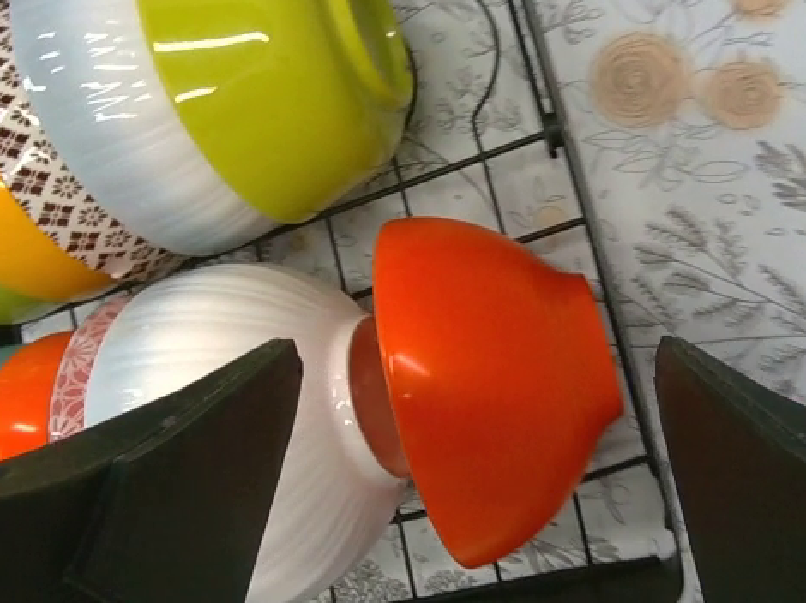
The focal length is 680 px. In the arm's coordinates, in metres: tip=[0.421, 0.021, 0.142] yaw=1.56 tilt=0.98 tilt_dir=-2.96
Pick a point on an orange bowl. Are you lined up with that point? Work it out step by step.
Orange bowl: at (499, 370)
Going straight down, the gripper lands at: (501, 350)
Offset right in the image ≈ 0.000 m
Offset up in the image ≈ -0.005 m
Image right, in the arm's axes = (cos(yaw), sin(yaw)) = (cos(1.56), sin(1.56)) = (0.011, 1.000)
Image up, in the arm's axes = (-sin(yaw), cos(yaw)) = (-1.000, 0.011)
Move = offset right × image right + offset up × image up = 0.000 × (0.011, 1.000) + (-0.005) × (-1.000, 0.011) = (0.005, 0.000) m
New position = tip + move = (0.421, 0.021) + (0.005, 0.000) = (0.426, 0.021) m
Length of the move = √(0.005² + 0.000²) = 0.005 m
Lined up (within 0.02 m)? 0.005 < 0.02, so yes
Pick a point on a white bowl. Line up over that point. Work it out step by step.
White bowl: at (102, 105)
Going straight down, the gripper lands at: (501, 350)
Offset right in the image ≈ -0.115 m
Offset up in the image ≈ 0.070 m
Image right, in the arm's axes = (cos(yaw), sin(yaw)) = (cos(1.56), sin(1.56)) = (0.011, 1.000)
Image up, in the arm's axes = (-sin(yaw), cos(yaw)) = (-1.000, 0.011)
Move = offset right × image right + offset up × image up = -0.115 × (0.011, 1.000) + 0.070 × (-1.000, 0.011) = (-0.071, -0.114) m
New position = tip + move = (0.421, 0.021) + (-0.071, -0.114) = (0.350, -0.093) m
Length of the move = √((-0.071)² + (-0.114)²) = 0.134 m
Lined up before moving (within 0.02 m)? 0.134 ≥ 0.02, so no
